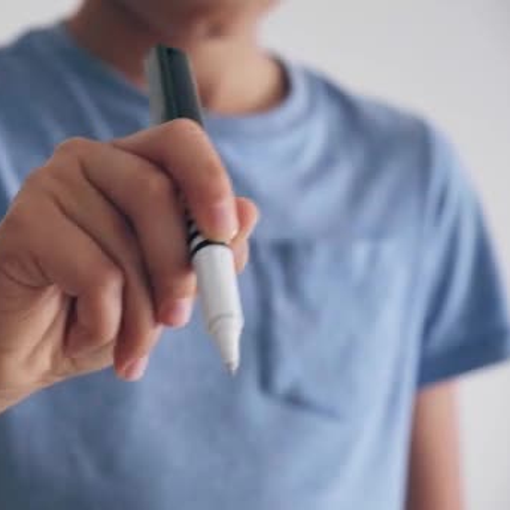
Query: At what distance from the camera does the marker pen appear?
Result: Roughly 0.416 m.
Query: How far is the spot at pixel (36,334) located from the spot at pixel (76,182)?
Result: Roughly 0.062 m.
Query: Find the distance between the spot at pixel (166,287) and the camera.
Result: Roughly 0.430 m.
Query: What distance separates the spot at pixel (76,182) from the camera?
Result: Roughly 0.446 m.
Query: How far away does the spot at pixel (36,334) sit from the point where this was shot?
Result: Roughly 0.463 m.
